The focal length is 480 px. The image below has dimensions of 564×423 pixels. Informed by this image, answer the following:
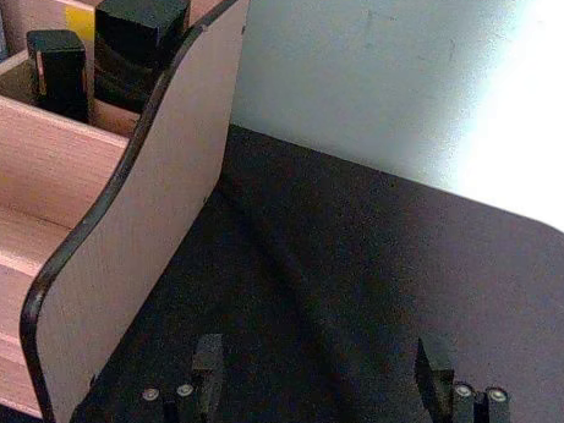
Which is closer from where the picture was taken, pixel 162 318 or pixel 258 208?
pixel 162 318

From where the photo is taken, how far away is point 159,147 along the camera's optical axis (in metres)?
0.203

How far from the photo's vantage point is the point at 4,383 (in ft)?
0.698

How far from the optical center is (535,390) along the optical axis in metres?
0.274

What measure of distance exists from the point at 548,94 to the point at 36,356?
14.18 inches

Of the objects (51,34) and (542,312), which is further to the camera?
(542,312)

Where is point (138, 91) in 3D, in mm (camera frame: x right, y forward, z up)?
(-59, 198, 50)

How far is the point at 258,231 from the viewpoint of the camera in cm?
31.1

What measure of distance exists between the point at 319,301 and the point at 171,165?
0.390 feet

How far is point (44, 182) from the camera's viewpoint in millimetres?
214

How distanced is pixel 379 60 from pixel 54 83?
235 mm

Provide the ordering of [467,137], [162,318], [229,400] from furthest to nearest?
1. [467,137]
2. [162,318]
3. [229,400]

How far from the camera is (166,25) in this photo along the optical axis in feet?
0.604

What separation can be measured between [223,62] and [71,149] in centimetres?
9.4

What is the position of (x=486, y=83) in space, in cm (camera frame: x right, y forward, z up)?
(15.2, 35.0, 9.5)

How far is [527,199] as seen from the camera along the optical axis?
408 mm

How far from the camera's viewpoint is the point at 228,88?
0.919 feet

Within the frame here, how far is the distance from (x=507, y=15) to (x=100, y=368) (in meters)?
0.327

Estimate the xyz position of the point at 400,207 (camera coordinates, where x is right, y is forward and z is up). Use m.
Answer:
(0.091, 0.365, 0.003)

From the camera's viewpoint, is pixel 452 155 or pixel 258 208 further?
pixel 452 155

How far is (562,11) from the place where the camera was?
0.308 m

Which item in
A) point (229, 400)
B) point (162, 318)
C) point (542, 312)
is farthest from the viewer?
point (542, 312)

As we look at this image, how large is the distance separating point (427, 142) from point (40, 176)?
29.2 cm
